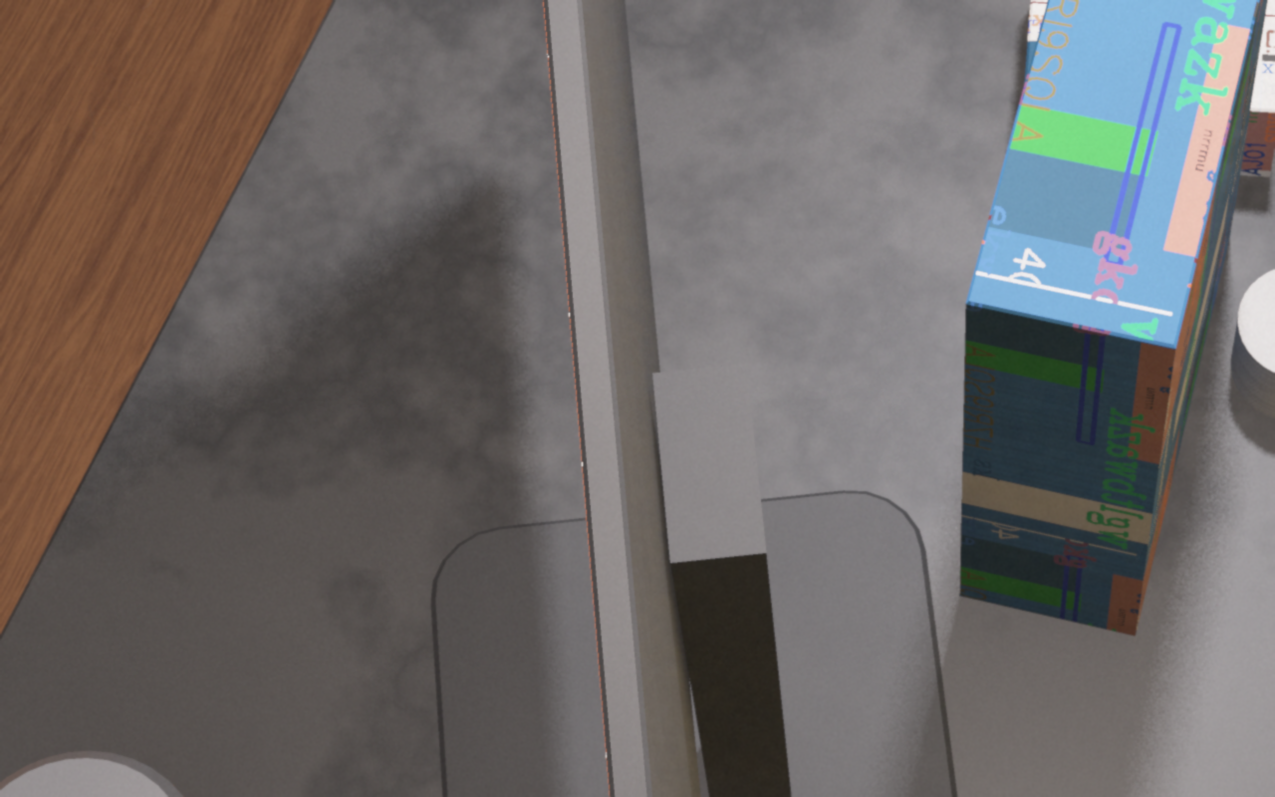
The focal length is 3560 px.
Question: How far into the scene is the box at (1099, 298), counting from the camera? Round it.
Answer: approx. 3 feet

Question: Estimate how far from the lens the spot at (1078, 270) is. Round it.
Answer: approx. 3 feet

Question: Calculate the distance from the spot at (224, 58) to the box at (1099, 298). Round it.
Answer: approx. 4 feet

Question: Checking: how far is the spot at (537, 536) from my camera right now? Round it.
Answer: approx. 4 feet

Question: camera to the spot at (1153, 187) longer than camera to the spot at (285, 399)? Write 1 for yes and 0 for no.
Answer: 0

